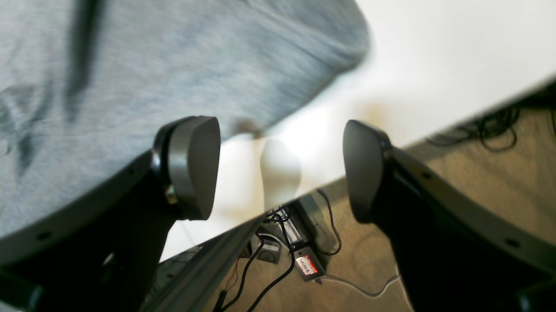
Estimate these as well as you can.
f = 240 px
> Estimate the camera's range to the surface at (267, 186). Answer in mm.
Roughly 171 mm
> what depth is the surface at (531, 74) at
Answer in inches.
Roughly 5.1 in
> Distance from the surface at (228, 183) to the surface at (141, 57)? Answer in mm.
Roughly 113 mm
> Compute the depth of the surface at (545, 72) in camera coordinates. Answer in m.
Roughly 0.127 m
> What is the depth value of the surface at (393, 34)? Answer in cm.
Roughly 14.0 cm
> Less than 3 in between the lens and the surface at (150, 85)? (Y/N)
N
